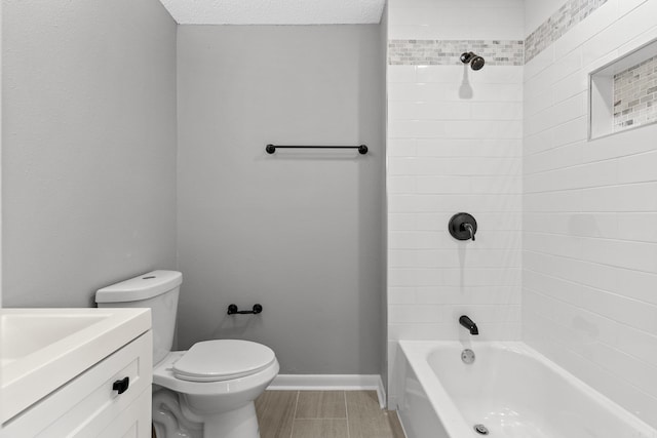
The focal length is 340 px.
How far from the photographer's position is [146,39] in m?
1.76

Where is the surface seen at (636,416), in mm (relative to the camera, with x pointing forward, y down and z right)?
(1186, 686, 1068)

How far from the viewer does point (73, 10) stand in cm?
124

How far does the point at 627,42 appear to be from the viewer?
1232mm

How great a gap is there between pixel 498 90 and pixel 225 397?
2.05m

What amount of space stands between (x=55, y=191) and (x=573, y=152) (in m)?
2.05

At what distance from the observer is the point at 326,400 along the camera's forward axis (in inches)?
79.7

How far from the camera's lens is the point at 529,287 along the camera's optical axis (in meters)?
1.86

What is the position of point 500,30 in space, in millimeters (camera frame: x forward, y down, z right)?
(1904, -1051, 957)

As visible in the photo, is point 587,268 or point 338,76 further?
point 338,76

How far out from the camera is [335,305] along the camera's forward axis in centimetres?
217

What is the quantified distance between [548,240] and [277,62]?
6.01 ft

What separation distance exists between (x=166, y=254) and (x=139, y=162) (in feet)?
1.91

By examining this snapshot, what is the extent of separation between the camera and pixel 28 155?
3.50ft

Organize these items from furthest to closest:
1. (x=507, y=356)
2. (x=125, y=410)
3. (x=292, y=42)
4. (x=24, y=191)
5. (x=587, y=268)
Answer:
(x=292, y=42) > (x=507, y=356) > (x=587, y=268) > (x=24, y=191) > (x=125, y=410)

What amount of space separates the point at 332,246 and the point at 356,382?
0.87 meters

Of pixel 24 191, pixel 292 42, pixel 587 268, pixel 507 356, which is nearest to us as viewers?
pixel 24 191

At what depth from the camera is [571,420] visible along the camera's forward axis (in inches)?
55.8

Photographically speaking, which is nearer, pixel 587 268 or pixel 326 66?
pixel 587 268

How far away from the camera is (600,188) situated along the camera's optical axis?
135 cm

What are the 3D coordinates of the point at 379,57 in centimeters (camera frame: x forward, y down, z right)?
(214, -101, 32)

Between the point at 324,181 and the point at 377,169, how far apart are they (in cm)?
34

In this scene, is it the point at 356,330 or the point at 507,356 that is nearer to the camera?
the point at 507,356
